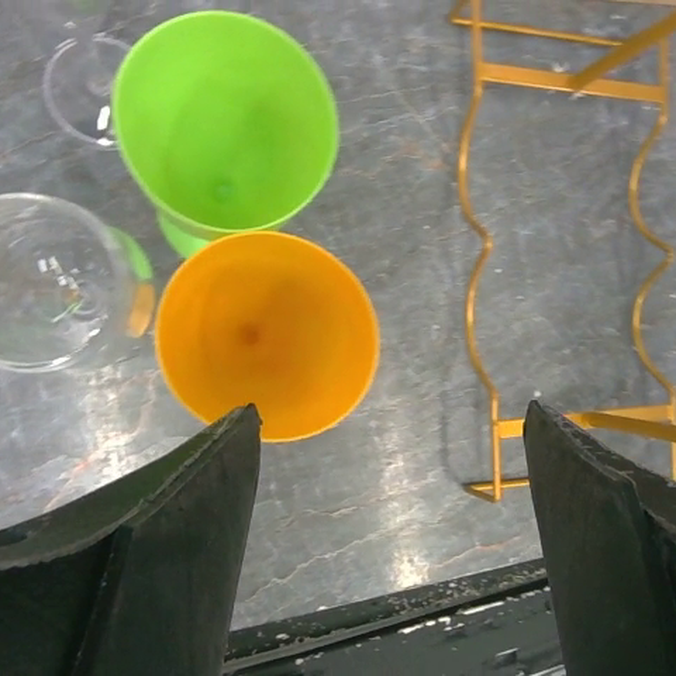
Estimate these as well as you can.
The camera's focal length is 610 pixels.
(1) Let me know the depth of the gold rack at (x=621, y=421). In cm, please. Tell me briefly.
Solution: 39.0 cm from the camera.
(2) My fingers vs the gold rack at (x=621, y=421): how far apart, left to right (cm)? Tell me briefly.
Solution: 14.3 cm right, more or less.
